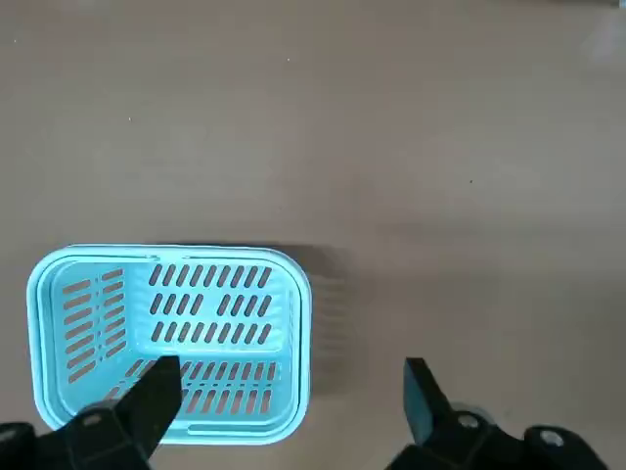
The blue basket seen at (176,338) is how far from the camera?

About 0.619 m.

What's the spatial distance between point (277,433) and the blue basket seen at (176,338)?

About 0.259 m.

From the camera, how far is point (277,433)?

About 0.448 m.

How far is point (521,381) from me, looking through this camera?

About 0.630 m.

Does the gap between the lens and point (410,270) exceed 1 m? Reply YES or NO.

NO.

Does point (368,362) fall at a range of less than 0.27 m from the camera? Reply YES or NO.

NO.

